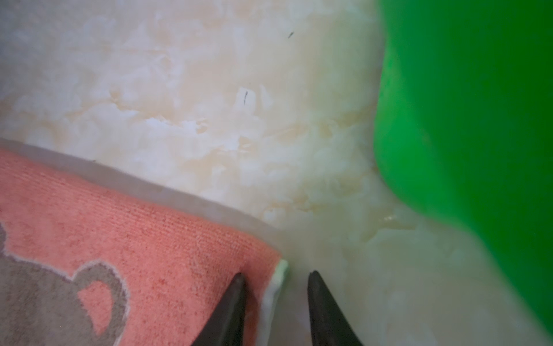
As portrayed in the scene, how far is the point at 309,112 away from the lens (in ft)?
0.372

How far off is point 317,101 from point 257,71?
0.138 feet

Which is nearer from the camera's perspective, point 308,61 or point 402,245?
point 402,245

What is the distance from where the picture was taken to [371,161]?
0.106 metres

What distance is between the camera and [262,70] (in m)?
0.120

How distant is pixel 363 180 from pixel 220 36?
12.3cm

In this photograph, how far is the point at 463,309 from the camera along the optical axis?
91mm

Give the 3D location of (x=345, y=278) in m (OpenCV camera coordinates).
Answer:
(0.035, 0.050, 0.097)

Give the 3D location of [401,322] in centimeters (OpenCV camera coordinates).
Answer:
(6.0, 6.7, 9.2)

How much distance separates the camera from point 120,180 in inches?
4.55

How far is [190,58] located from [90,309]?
0.146 m

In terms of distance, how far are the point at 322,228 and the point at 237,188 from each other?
5.0cm

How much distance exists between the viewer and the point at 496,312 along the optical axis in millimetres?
90

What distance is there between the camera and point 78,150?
12.1 centimetres

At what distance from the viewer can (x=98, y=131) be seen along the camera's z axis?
0.401 ft

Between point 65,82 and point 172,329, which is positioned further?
point 65,82

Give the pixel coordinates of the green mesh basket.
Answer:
(463, 105)
